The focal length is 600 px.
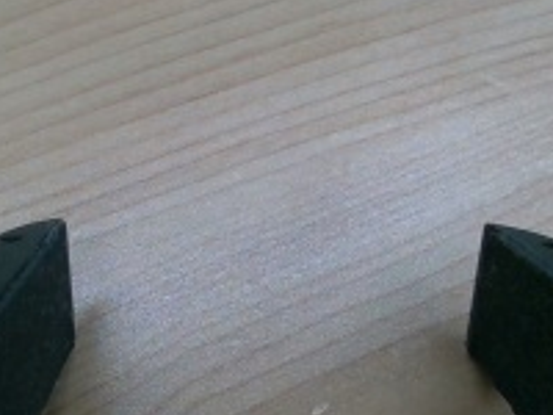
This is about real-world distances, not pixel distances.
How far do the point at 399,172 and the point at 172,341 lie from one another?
0.063m

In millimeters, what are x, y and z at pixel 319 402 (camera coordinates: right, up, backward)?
(7, -34, -105)

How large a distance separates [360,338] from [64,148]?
0.075 metres

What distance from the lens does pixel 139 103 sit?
0.139 meters

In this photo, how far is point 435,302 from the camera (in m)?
0.118

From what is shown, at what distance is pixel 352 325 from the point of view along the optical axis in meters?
0.115

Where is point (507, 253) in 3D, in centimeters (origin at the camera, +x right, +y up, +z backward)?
(3.5, -0.7, -9.6)

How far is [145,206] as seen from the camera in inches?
4.88

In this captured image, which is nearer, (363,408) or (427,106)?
(363,408)

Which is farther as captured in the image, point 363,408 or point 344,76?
point 344,76

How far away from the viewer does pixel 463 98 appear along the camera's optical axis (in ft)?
0.497

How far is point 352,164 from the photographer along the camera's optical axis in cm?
13.7

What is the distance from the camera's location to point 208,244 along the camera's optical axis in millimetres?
121

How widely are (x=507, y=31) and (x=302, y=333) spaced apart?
0.343ft

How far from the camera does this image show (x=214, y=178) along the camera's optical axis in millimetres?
130

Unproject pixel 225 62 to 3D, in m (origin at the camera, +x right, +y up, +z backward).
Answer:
(-0.013, 0.036, -0.149)

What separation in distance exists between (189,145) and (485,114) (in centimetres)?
7.1

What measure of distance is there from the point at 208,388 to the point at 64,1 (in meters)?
0.110

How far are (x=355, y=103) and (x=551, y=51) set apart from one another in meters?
0.057

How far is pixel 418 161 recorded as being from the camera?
0.460ft
